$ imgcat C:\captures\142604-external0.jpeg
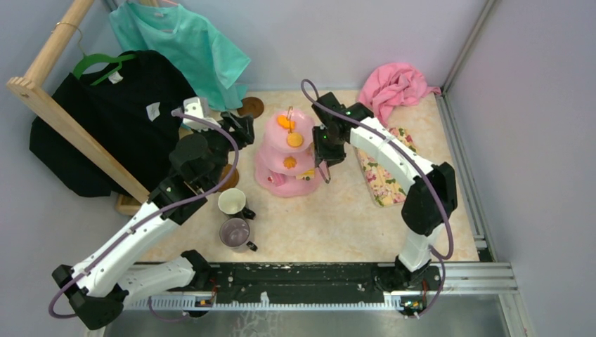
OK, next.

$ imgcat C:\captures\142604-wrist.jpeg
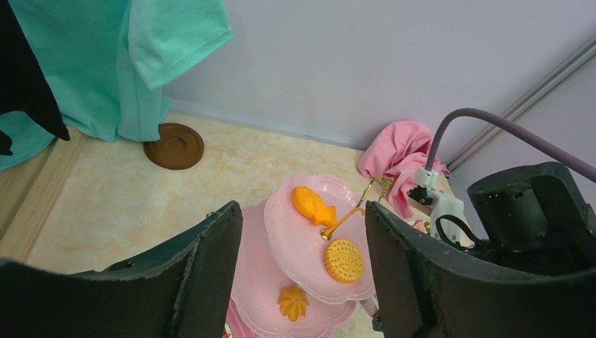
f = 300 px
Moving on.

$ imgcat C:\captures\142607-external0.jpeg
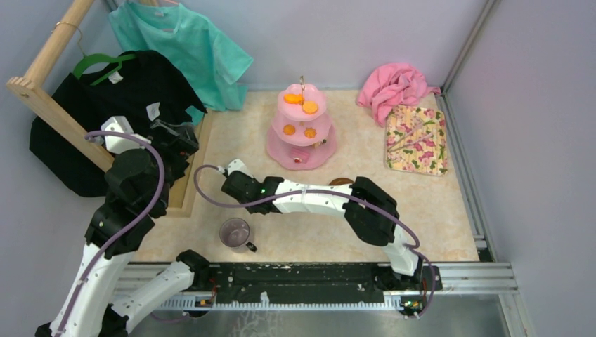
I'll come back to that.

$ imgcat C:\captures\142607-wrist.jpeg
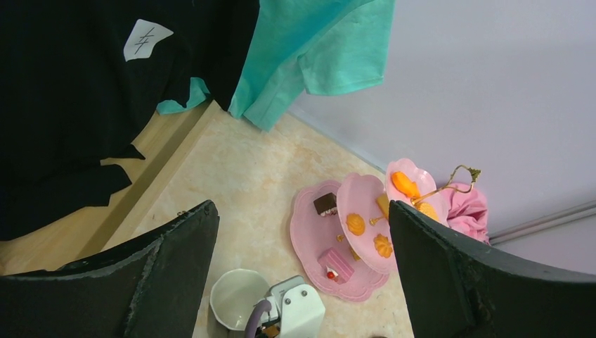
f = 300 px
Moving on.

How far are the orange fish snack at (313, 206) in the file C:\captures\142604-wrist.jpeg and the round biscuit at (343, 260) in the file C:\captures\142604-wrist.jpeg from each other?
6.7 centimeters
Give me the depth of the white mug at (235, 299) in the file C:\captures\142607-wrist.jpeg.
44.4 centimeters
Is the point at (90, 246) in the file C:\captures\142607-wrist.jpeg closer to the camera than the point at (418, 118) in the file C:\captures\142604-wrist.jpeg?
Yes
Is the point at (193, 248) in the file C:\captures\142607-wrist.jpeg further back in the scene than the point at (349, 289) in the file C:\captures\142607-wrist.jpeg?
No
